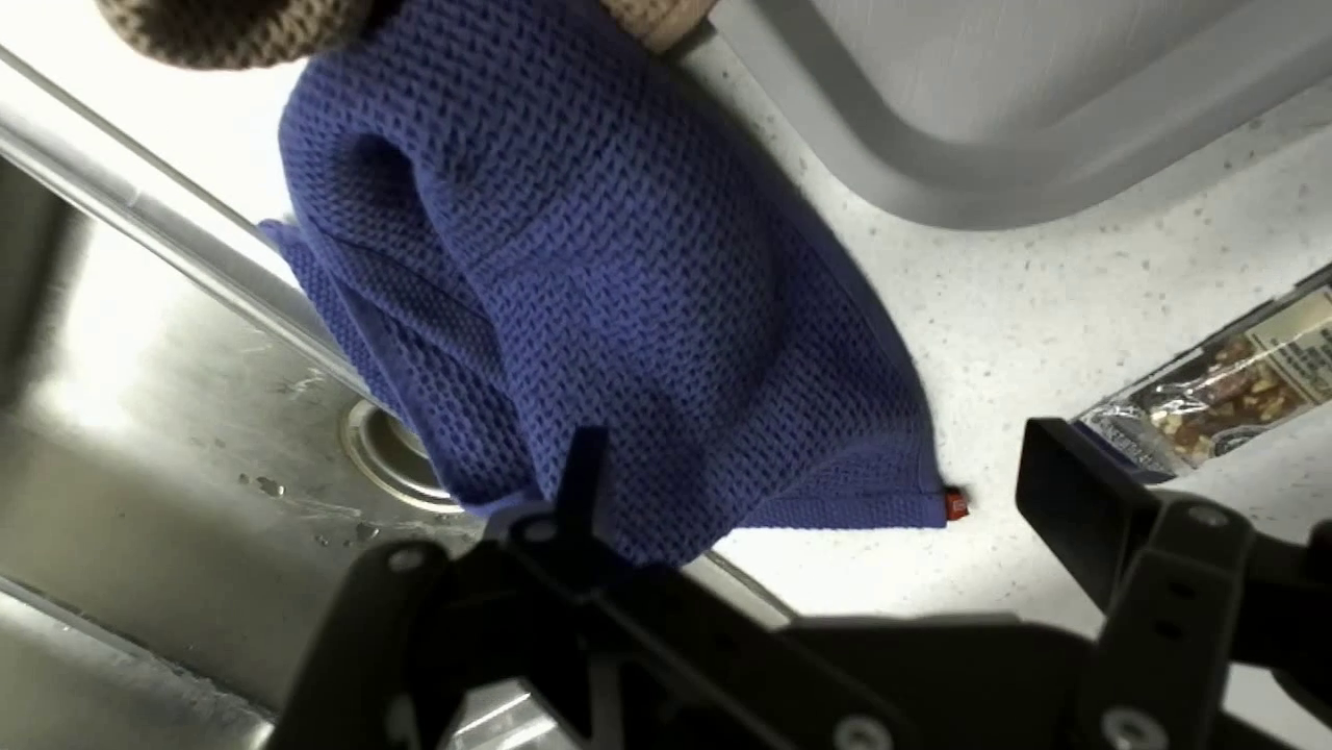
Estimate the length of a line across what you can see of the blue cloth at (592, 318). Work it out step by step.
True size: about 15.0 cm
Endpoints: (426, 445), (780, 176)
Size in the image = sqrt((780 - 426)^2 + (445 - 176)^2) = 445 px
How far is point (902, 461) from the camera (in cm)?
29.0
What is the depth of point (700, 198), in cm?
20.0
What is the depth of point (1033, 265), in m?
0.238
